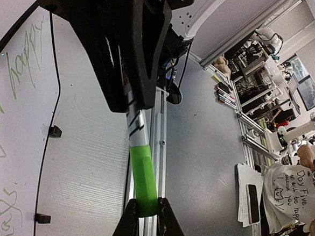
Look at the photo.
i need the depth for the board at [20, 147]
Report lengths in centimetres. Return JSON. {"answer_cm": 17.1}
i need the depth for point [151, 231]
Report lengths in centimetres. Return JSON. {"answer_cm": 32.5}
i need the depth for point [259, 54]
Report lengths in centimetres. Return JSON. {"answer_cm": 295.2}
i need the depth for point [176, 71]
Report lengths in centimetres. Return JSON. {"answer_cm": 64.3}
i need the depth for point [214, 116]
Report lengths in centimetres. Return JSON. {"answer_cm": 67.2}
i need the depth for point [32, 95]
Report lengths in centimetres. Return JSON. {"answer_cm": 19.4}
